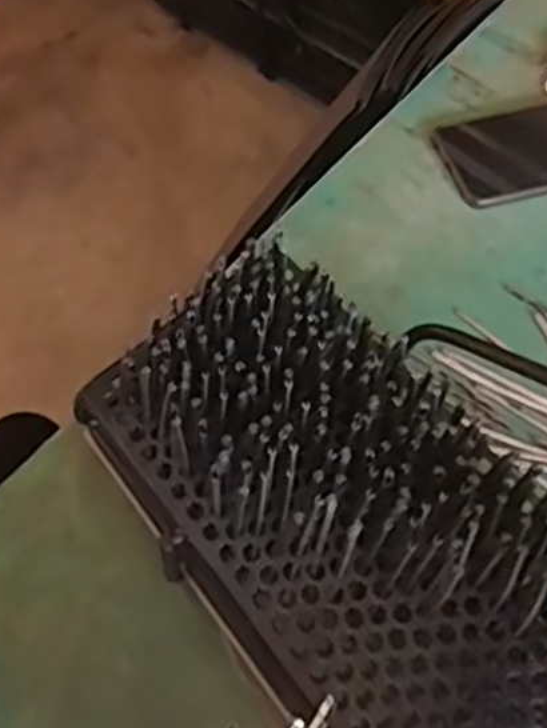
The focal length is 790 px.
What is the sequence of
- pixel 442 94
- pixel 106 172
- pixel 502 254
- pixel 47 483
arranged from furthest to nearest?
pixel 106 172
pixel 442 94
pixel 502 254
pixel 47 483

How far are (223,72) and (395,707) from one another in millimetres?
1203

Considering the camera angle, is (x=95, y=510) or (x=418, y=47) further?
(x=418, y=47)

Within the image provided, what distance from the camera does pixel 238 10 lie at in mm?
1327

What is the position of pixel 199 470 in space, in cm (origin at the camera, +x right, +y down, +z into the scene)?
(-3.7, 4.7, 40.7)

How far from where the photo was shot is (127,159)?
51.51 inches

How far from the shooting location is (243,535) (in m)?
0.397

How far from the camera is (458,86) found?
0.634m

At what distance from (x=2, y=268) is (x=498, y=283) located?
2.923 feet

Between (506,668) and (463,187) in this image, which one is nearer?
(506,668)

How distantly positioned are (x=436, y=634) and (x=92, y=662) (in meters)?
0.177

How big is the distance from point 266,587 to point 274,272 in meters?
0.145

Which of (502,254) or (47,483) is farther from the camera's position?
(502,254)

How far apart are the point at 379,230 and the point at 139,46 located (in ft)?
3.364

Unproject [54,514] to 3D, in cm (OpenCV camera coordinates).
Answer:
(-12.7, 8.2, 48.0)

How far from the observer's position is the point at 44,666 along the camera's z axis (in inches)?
17.54

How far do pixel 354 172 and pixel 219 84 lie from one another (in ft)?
2.878

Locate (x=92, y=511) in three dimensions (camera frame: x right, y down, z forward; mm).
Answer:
(-105, 80, 481)

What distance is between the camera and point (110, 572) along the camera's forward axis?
1.540 feet

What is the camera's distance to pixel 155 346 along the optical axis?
0.392 metres

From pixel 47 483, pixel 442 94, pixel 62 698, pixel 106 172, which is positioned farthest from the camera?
pixel 106 172

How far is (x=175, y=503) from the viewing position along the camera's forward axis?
0.401 m

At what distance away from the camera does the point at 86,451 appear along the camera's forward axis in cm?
49.1
